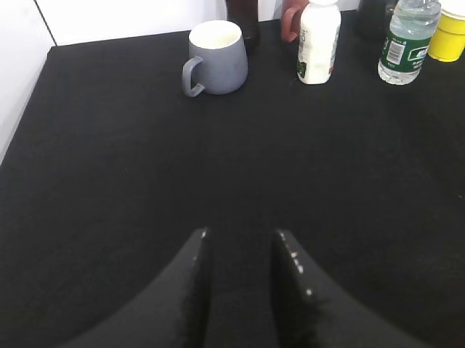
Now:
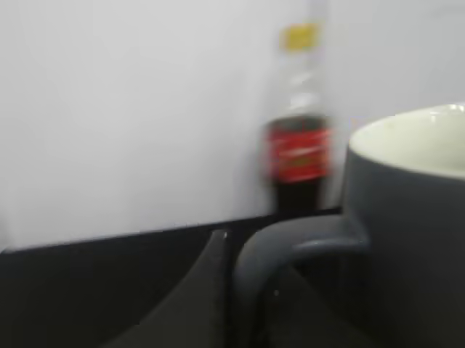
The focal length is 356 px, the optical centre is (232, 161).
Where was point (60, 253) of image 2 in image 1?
[97, 46]
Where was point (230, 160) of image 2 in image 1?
out of view
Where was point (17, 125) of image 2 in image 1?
out of view
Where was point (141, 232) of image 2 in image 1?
[147, 34]
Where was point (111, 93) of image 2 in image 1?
out of view
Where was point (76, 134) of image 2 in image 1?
out of view
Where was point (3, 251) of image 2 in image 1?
[57, 46]
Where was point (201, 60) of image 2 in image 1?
out of view
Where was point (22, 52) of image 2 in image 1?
out of view
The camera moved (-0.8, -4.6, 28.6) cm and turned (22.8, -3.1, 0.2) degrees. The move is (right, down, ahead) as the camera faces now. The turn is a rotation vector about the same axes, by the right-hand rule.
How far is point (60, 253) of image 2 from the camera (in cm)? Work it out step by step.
Match in image 1: (97, 46)
Lens distortion: small
Without the rotation = (97, 46) rotated by (-22.8, 3.1, -0.2) degrees = (124, 193)
Disparity in x = 124 - 60 = 64 px
Pixels from centre = 124 - 232 = -108 px
Depth = (focal length * move right - pixels from centre * move ahead) / disparity = (356 * (-0.8) - (-108) * 28.6) / 64 = (-284.8 - (-3088.8)) / 64 = 2804 / 64 = 43.8 cm
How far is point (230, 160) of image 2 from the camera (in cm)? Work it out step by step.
Match in image 1: out of view, so can't triangulate
Estimated depth ≈ 42.9 cm
